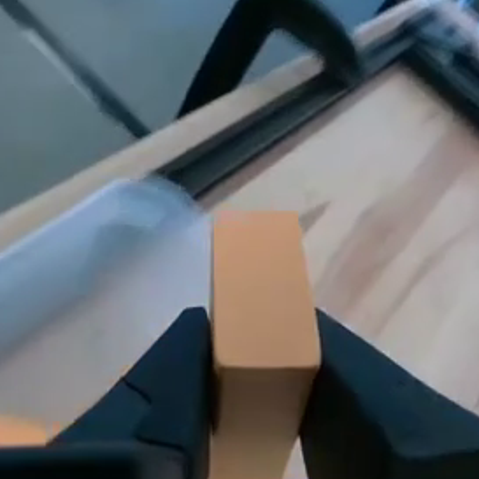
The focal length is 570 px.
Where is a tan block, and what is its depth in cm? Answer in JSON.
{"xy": [262, 304], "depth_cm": 8.8}
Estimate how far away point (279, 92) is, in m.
0.343
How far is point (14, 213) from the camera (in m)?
0.242
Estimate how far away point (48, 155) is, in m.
1.383
